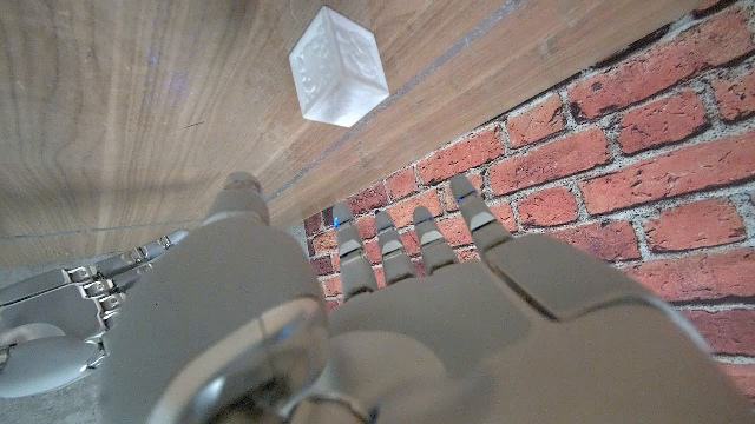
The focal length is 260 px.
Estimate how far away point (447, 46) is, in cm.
26.5
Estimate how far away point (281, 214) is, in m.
0.758
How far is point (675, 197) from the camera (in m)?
0.363
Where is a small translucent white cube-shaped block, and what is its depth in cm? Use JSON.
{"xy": [336, 66], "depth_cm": 18.5}
